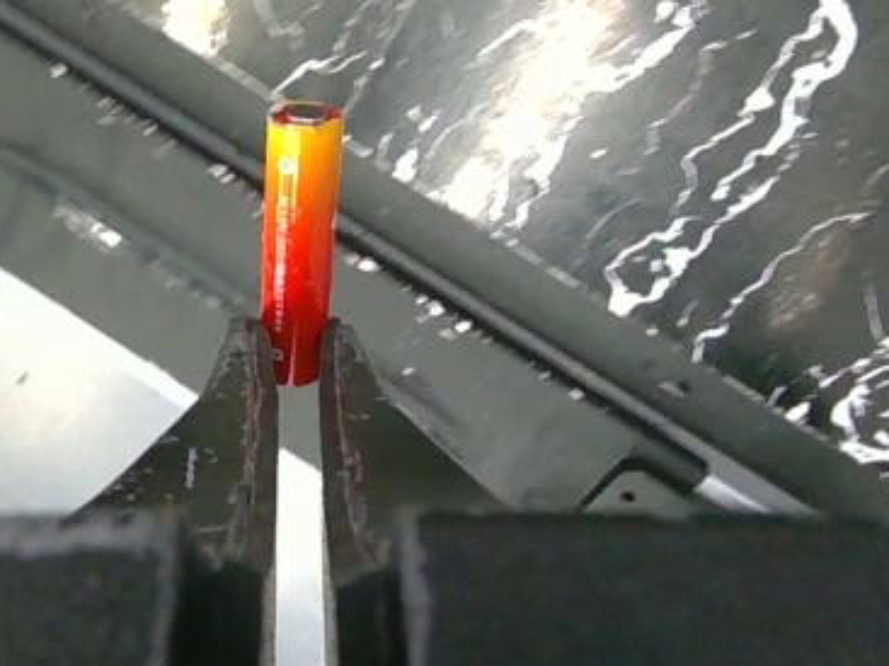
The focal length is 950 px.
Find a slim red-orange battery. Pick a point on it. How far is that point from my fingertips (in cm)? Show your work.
Where the fingertips would meet: at (313, 347), depth ≈ 14.9 cm
Slim red-orange battery: at (301, 127), depth ≈ 12.4 cm
Forward = object depth − fingertip depth = 12.4 − 14.9 = -2.5 cm
Right of the fingertips ≈ -0.1 cm
Down from the fingertips ≈ -3.2 cm
Distance = √(forward² + right² + down²) = √((-2.5)² + (-0.1)² + (-3.2)²) = 4.1 cm
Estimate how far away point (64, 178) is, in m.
0.45
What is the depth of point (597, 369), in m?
0.42
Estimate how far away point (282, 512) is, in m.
0.50
